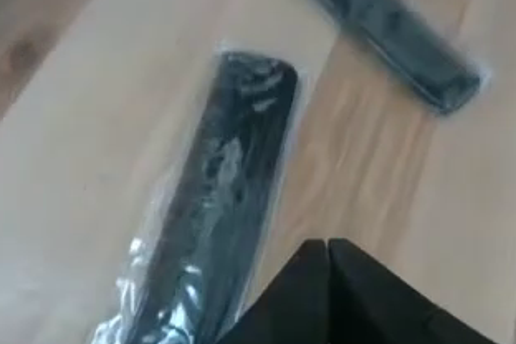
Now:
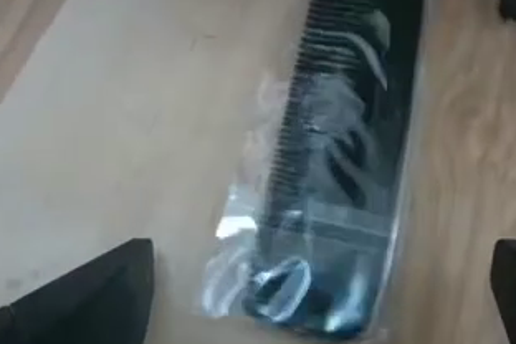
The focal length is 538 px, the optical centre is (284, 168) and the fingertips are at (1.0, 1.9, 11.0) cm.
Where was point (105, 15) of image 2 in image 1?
[18, 161]
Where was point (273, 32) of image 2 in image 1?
[155, 179]
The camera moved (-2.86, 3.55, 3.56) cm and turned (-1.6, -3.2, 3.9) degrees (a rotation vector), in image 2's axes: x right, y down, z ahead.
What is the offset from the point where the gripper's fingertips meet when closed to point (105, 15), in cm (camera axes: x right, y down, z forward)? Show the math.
Same point in image 1: (18, 161)
Lens distortion: small
Without the rotation = (18, 161) rotated by (1.6, 3.2, -3.9) degrees = (54, 163)
Disparity in y = 163 − 15 = 148 px
Pixels from centre = 163 − 168 = -5 px
Depth = (focal length × move down − pixels from centre × move ahead) ÷ disparity = (538 × 3.55 − (-5) × 3.56) ÷ 148 = (1909.9 − (-17.8)) ÷ 148 = 1927.7 ÷ 148 = 13.0 cm
Right of the camera = (x − centre x) × depth ÷ focal length = (105 − 284) × 13.0 ÷ 538 = -4.3 cm
Down from the camera = (y − centre y) × depth ÷ focal length = (15 − 168) × 13.0 ÷ 538 = -3.7 cm
From the fingertips = (right, down, depth) − fingertips = (-4.3, -3.7, 13.0) − (1.0, 1.9, 11.0) = (-5.3, -5.6, 2.0) cm
Between the fingers? no
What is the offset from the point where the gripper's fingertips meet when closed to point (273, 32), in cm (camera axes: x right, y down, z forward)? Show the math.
Same point in image 1: (155, 179)
Lens distortion: small
Without the rotation = (155, 179) rotated by (1.6, 3.2, -3.9) degrees = (187, 172)
Disparity in y = 172 − 32 = 140 px
Pixels from centre = 172 − 168 = 4 px
Depth = (focal length × move down − pixels from centre × move ahead) ÷ disparity = (538 × 3.55 − 4 × 3.56) ÷ 140 = (1909.9 − 14.24) ÷ 140 = 1895.66 ÷ 140 = 13.5 cm
Right of the camera = (x − centre x) × depth ÷ focal length = (273 − 284) × 13.5 ÷ 538 = -0.3 cm
Down from the camera = (y − centre y) × depth ÷ focal length = (32 − 168) × 13.5 ÷ 538 = -3.4 cm
From the fingertips = (right, down, depth) − fingertips = (-0.3, -3.4, 13.5) − (1.0, 1.9, 11.0) = (-1.3, -5.3, 2.5) cm
Between the fingers? no
